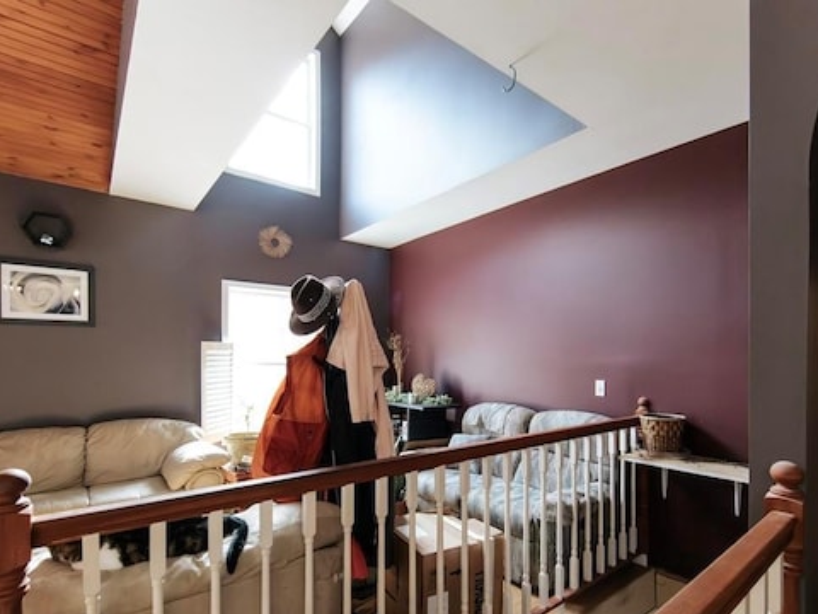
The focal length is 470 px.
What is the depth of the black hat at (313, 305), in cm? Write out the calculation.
Edge pixels: (310, 274), (310, 334)
True span ≈ 24.0 cm
Span in the image = 334 − 274 = 60 px
Depth = focal length × true span / span in the image = 470 × 24.0 / 60 = 188.0 cm
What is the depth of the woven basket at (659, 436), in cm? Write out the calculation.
Edge pixels: (639, 428), (684, 428)
True span ≈ 25.9 cm
Span in the image = 684 − 639 = 45 px
Depth = focal length × true span / span in the image = 470 × 25.9 / 45 = 270.5 cm
